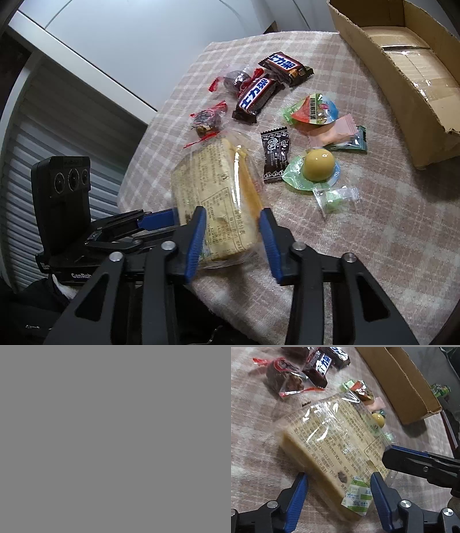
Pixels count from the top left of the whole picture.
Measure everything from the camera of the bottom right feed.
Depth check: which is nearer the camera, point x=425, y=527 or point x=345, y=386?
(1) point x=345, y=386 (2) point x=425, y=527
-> (2) point x=425, y=527
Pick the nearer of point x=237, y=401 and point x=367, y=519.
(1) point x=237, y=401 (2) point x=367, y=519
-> (1) point x=237, y=401
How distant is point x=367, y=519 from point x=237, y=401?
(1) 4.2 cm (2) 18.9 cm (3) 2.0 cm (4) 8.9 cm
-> (2) 18.9 cm
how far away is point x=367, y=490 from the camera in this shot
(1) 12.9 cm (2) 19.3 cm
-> (1) 12.9 cm
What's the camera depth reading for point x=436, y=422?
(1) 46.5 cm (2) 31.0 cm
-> (1) 46.5 cm
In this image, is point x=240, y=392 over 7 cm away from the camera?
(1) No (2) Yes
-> (2) Yes
